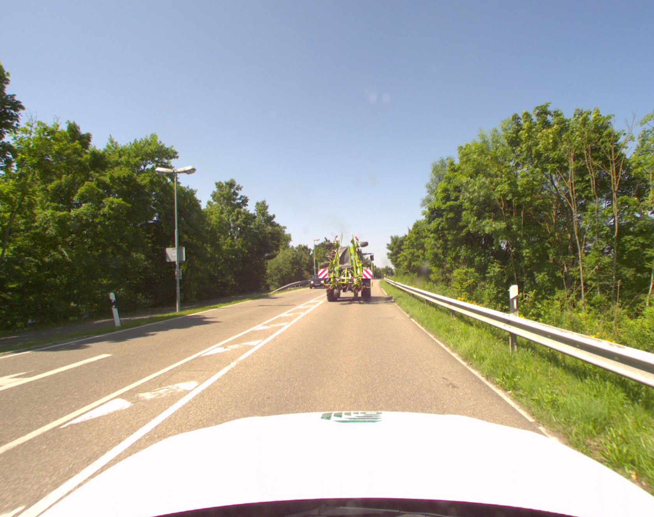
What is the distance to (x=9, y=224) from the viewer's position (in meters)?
16.8

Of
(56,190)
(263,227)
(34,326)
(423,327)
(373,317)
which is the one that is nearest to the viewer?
(423,327)

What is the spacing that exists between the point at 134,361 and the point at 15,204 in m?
13.5

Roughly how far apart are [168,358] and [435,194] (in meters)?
18.8

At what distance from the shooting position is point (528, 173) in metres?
14.4

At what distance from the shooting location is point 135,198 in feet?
64.2

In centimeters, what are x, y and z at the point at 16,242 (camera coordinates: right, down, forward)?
(-1415, -68, 1807)

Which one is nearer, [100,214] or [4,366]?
[4,366]

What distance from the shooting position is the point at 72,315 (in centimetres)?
1748

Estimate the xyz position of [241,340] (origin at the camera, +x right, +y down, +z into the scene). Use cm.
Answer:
(-191, 183, 864)

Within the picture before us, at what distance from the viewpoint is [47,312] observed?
16183 millimetres

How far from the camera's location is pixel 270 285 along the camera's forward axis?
4797 centimetres

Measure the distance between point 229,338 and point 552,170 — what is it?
1293 cm

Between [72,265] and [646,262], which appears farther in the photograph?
[72,265]

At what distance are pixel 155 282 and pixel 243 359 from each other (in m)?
19.6

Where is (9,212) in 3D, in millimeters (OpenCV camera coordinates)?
(-12522, -1771, 15733)

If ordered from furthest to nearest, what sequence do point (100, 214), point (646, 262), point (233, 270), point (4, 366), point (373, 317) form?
1. point (233, 270)
2. point (100, 214)
3. point (646, 262)
4. point (373, 317)
5. point (4, 366)

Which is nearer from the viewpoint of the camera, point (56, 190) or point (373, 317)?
point (373, 317)

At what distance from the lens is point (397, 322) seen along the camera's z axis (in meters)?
10.9

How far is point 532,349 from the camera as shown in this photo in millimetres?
5838

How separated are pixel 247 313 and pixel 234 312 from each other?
0.78 metres

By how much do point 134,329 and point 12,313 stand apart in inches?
383

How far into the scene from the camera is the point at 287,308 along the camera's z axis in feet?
53.4
